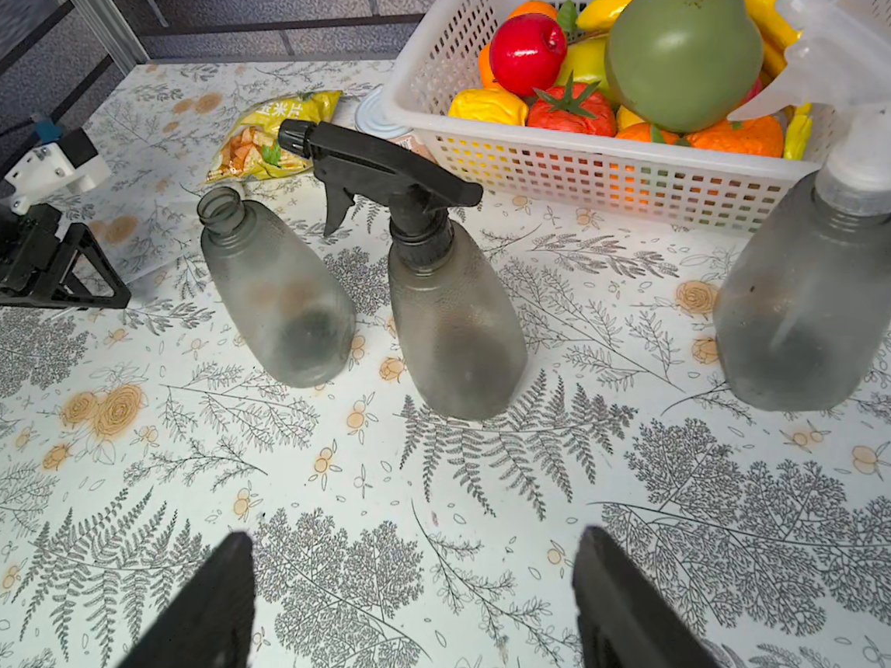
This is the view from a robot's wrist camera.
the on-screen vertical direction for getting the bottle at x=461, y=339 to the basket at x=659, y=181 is up
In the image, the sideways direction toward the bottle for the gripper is right.
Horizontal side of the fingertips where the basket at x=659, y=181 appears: right
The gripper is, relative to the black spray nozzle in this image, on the right.
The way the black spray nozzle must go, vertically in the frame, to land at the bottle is down.
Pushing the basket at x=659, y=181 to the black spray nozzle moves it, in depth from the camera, closer
